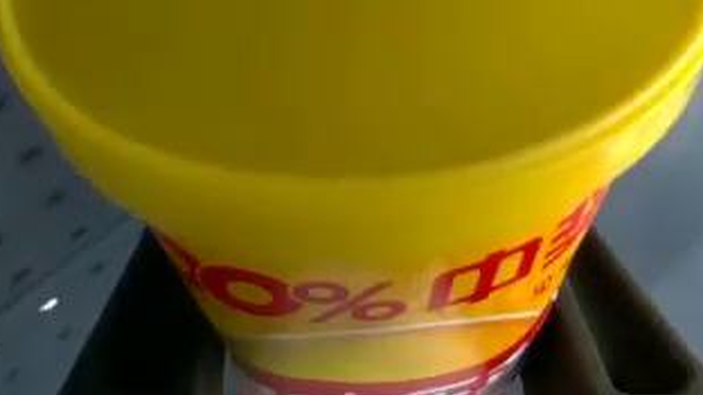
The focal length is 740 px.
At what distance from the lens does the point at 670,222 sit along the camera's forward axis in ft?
1.089

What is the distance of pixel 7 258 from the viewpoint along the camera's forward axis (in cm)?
26.5

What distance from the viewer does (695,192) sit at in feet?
1.117

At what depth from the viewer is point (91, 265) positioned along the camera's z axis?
29.8cm

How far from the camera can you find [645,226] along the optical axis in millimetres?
331

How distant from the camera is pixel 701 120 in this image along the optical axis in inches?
14.34
